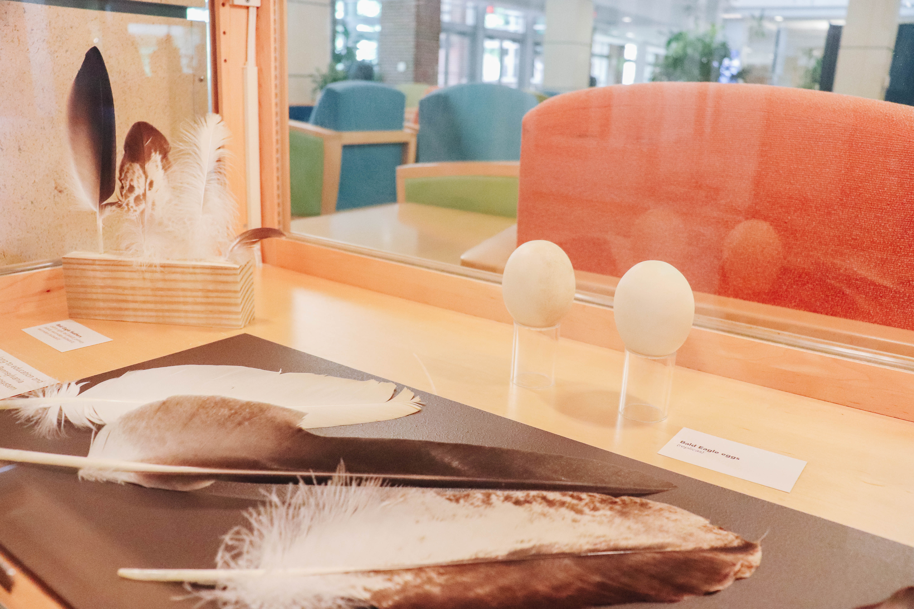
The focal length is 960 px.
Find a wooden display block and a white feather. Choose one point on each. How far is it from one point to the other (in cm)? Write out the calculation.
Wooden display block: at (160, 290), depth: about 78.0 cm
White feather: at (203, 189), depth: about 80.2 cm
Gap across the image: about 8.9 cm
Depth gap = 80.2 - 78.0 = 2.2 cm
Straight-line distance = sqrt(gap across the image^2 + depth gap^2) = sqrt(8.9^2 + 2.2^2) = 9.2 cm
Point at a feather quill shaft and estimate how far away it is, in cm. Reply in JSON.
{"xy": [341, 571], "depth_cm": 47.3}
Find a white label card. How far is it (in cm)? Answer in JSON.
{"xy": [734, 458], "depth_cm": 59.1}
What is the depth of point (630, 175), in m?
0.787
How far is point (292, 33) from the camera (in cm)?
97.2
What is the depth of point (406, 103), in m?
0.984
